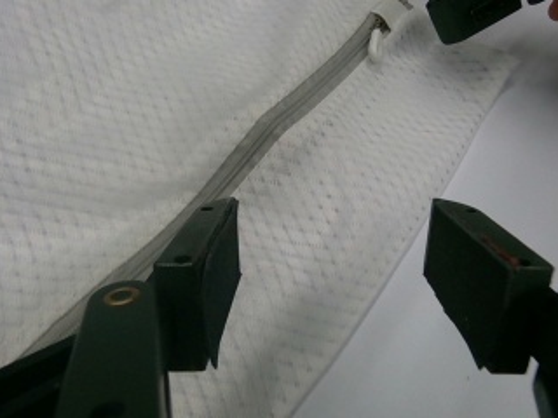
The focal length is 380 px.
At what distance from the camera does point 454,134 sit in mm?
205

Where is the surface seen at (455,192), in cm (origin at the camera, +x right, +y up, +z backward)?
(9.1, 0.9, -19.0)

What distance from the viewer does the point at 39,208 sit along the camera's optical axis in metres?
0.161

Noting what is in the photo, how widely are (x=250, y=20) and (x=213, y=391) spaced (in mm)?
194

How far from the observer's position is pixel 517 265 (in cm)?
6.5

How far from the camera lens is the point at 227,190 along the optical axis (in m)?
0.173

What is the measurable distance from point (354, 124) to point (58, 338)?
16.2 centimetres

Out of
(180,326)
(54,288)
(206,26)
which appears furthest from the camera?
(206,26)

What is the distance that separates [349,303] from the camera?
0.159 meters

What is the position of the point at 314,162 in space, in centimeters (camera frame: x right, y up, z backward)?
(1.8, 2.3, -18.5)

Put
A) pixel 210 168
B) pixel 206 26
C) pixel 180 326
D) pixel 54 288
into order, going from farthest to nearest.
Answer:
pixel 206 26, pixel 210 168, pixel 54 288, pixel 180 326

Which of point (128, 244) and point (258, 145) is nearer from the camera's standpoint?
point (128, 244)

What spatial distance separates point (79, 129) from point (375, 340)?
0.161m

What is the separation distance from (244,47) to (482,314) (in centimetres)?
18.6

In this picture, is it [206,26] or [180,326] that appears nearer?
[180,326]

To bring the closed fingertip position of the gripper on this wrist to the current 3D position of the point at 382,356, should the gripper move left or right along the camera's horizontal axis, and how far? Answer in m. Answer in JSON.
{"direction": "right", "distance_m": 0.027}

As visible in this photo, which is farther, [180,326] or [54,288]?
[54,288]

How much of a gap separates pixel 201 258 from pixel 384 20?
0.668 ft

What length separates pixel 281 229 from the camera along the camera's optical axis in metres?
0.169

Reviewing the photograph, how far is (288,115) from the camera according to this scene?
0.630ft

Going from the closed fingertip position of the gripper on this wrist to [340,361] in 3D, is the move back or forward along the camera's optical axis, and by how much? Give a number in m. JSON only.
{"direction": "forward", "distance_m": 0.036}

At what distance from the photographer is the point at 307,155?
0.610 ft

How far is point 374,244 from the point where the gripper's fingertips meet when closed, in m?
0.066

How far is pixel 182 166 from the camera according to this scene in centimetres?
17.5

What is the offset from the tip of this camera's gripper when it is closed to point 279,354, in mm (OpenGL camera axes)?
(-15, -49, -34)

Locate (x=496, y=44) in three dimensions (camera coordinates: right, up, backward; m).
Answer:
(0.146, 0.111, -0.247)

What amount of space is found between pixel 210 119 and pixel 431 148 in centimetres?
11.6
